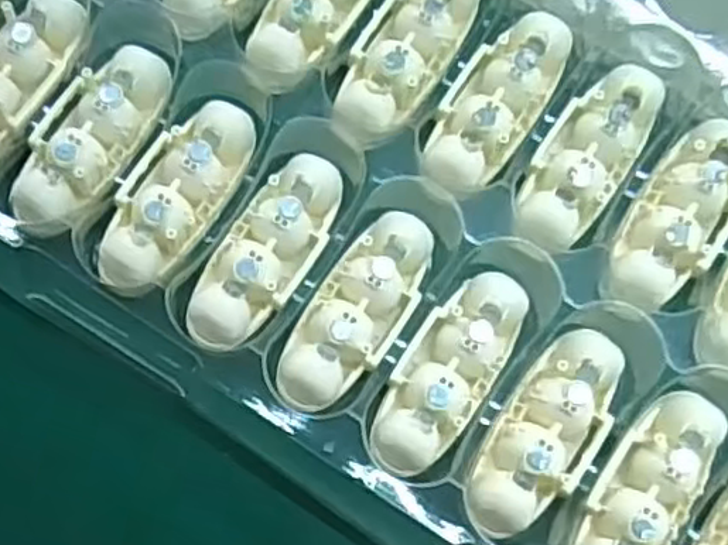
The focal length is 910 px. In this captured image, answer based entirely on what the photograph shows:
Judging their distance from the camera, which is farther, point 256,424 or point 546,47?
point 546,47

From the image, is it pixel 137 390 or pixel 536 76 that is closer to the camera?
pixel 137 390

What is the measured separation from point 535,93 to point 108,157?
0.416ft

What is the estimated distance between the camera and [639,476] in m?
0.256

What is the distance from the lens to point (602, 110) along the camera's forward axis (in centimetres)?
27.8

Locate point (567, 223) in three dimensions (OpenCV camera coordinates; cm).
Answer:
(5.6, -1.3, 27.1)

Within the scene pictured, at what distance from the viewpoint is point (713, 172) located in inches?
10.83

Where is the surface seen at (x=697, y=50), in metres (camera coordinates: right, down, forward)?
(0.099, -0.067, 0.299)

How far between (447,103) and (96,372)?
0.130 metres

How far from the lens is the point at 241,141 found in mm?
271

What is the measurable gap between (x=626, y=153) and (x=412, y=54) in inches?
2.71

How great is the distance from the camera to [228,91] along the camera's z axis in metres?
0.281

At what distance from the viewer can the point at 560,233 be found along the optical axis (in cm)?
27.0

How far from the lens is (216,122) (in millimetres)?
266

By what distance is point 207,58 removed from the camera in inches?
10.94

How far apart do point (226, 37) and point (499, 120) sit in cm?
8.5

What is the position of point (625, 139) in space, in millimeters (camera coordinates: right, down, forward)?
(74, -38, 279)

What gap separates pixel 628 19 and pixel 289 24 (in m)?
0.105

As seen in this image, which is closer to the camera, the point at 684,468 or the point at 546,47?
the point at 684,468

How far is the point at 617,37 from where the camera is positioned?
298 millimetres
